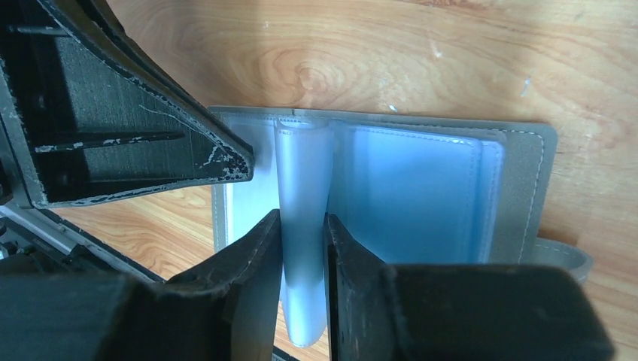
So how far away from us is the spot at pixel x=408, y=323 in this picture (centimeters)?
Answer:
3.1 cm
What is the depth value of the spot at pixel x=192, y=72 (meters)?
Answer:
0.178 m
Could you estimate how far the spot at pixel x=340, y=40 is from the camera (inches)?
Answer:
5.3 in
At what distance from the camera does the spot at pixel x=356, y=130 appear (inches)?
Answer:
5.3 in
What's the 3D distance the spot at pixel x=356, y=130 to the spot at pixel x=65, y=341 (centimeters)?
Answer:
11.9 cm
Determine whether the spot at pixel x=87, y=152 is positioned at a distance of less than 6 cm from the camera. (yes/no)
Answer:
no
